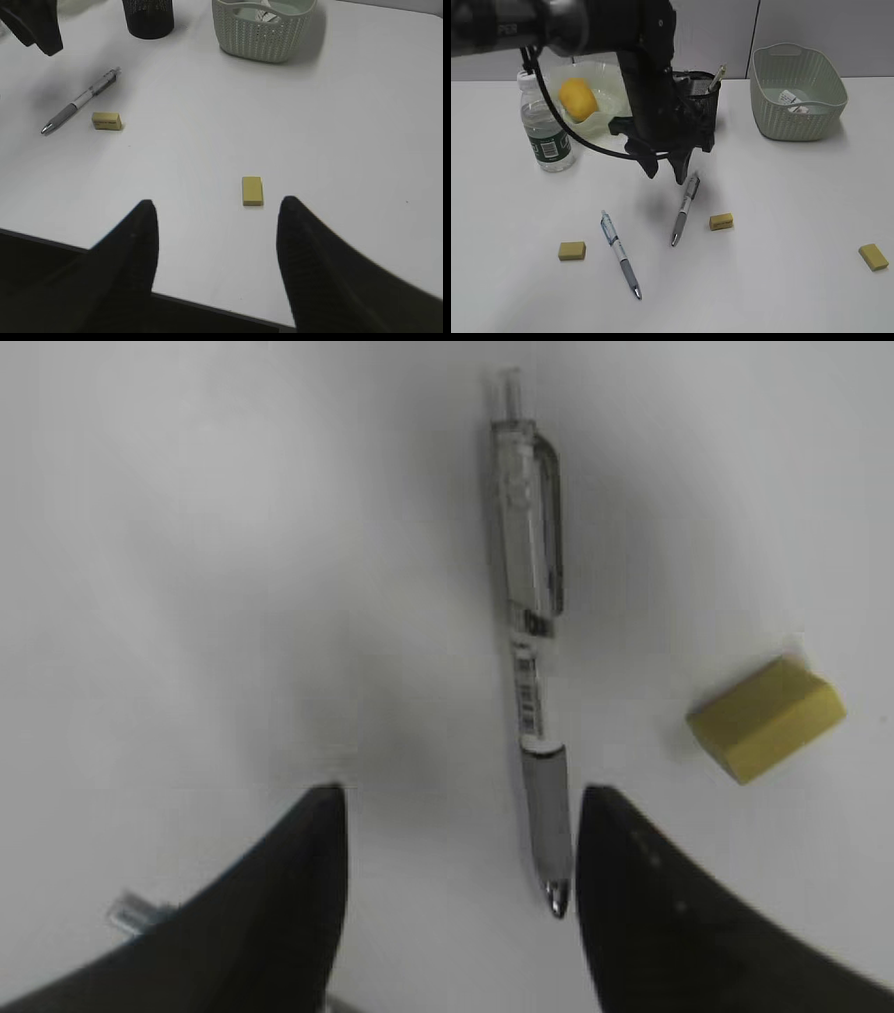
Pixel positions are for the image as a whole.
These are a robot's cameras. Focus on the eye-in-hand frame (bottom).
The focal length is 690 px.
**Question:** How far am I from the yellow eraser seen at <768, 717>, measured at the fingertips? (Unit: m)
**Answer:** approximately 0.103m

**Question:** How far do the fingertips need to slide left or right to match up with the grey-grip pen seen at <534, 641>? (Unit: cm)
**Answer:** 1.9cm to the right

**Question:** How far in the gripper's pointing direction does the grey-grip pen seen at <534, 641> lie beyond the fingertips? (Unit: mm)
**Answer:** approximately 66mm

